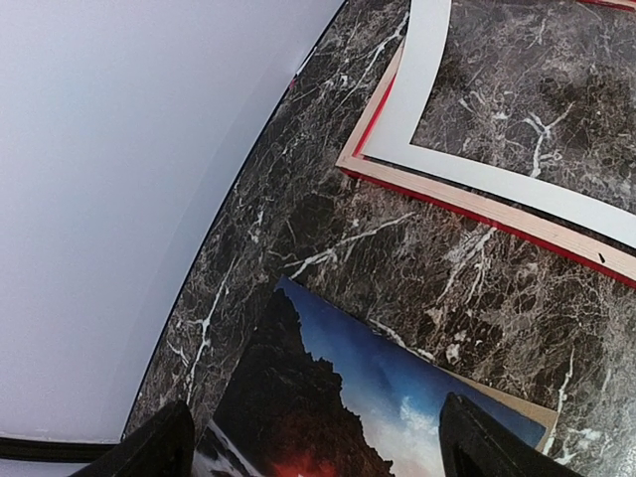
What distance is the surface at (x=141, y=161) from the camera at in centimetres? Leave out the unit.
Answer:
41.8
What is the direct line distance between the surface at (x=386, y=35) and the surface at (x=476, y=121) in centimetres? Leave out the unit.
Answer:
20.9
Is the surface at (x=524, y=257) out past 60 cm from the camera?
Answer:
no
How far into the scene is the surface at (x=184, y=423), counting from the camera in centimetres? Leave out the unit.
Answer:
8.7
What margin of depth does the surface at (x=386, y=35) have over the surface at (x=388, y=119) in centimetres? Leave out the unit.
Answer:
5.8
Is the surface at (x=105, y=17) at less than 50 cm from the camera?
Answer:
yes
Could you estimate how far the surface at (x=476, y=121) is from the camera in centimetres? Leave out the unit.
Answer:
29.5
